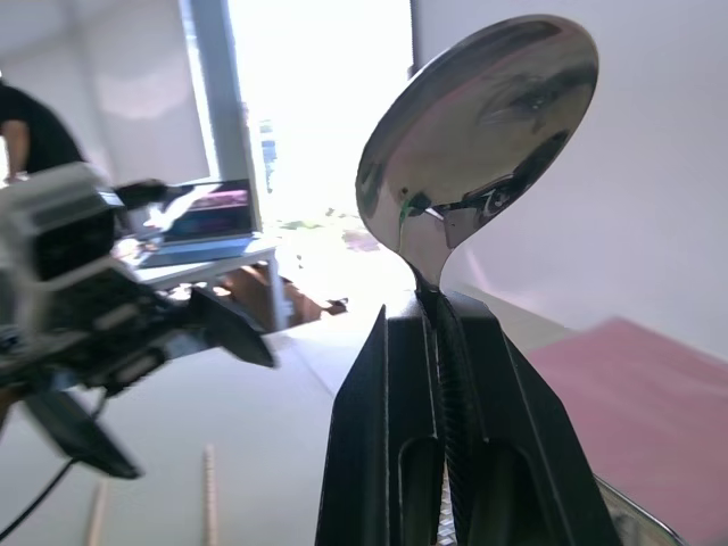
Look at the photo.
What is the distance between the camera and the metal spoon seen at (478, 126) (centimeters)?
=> 8.8 cm
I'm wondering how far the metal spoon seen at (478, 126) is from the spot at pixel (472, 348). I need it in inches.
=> 1.8 in
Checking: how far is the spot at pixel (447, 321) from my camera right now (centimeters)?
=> 8.0 cm
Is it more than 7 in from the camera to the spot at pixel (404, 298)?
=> no
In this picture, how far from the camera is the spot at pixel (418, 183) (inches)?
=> 3.6 in
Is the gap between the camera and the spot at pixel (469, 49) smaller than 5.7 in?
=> yes
